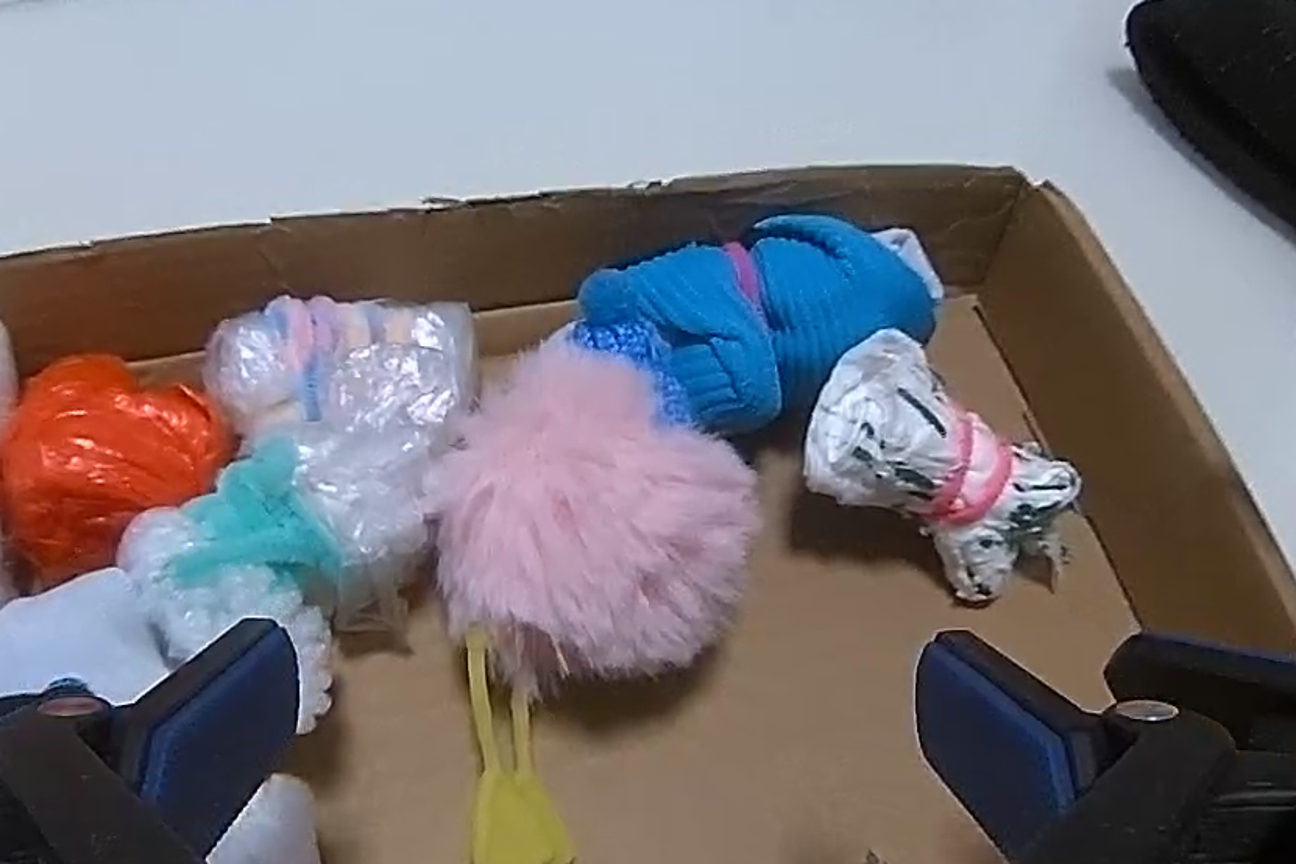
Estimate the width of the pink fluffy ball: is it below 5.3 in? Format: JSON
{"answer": true}
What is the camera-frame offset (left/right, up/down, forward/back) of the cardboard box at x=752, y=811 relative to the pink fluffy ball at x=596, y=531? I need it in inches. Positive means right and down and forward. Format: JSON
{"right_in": 1.3, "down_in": 2.5, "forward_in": 0.8}
